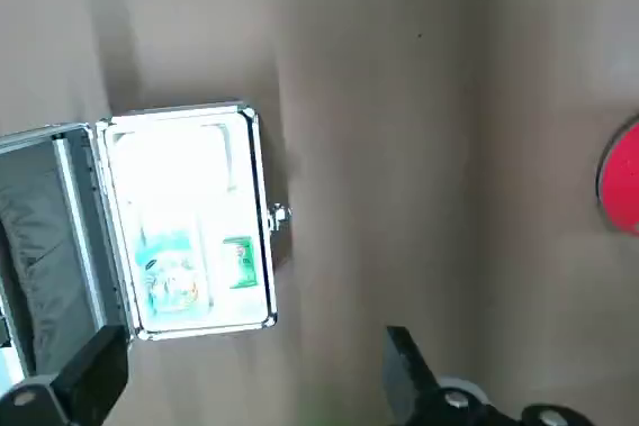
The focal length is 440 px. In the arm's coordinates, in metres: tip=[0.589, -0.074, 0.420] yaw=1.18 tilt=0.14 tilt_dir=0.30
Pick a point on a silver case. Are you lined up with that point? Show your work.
Silver case: at (188, 219)
Spot straight below the gripper: (252, 172)
Gap right in the picture ≈ -0.072 m
Gap up in the picture ≈ -0.056 m
Picture right, in the arm's axes = (cos(yaw), sin(yaw)) = (cos(1.18), sin(1.18)) = (0.381, 0.925)
Picture up, in the arm's axes = (-sin(yaw), cos(yaw)) = (-0.925, 0.381)
Move = gap right * picture right + gap up * picture up = -0.072 * (0.381, 0.925) + (-0.056) * (-0.925, 0.381) = (0.024, -0.088) m
New position = tip + move = (0.589, -0.074) + (0.024, -0.088) = (0.613, -0.162) m
Length of the move = sqrt(0.024^2 + (-0.088)^2) = 0.091 m
Lined up (within 0.02 m)? 0.091 >= 0.02, so no
